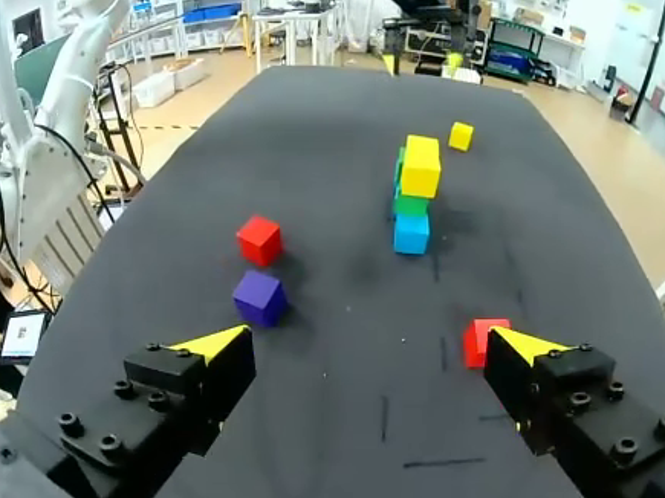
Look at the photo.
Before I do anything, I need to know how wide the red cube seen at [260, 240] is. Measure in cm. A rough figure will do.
I'd say 4cm.
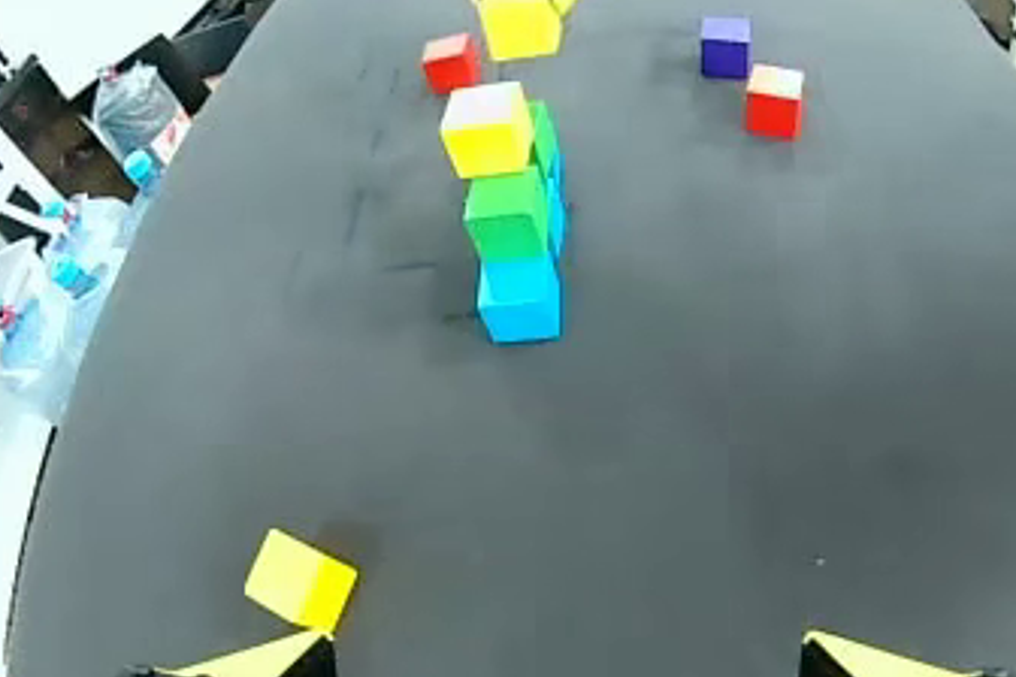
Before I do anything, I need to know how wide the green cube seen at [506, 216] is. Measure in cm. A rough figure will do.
I'd say 3cm.
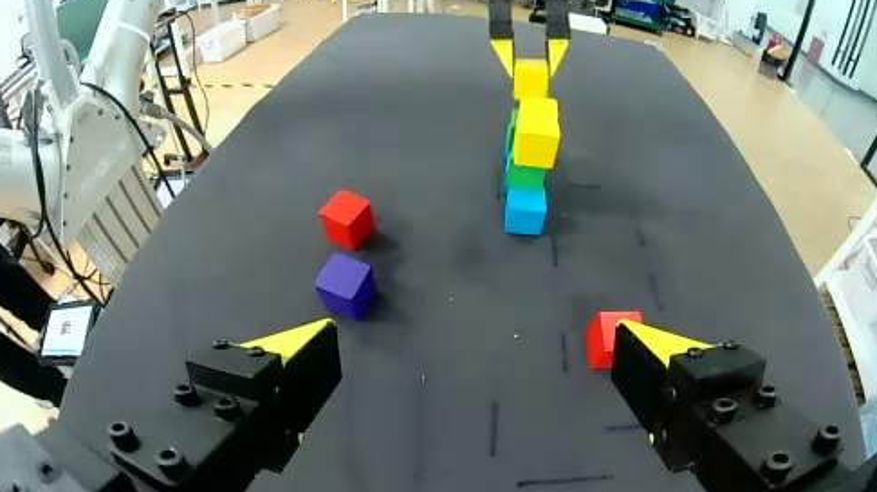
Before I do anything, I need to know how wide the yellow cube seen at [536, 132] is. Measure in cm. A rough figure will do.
I'd say 3cm.
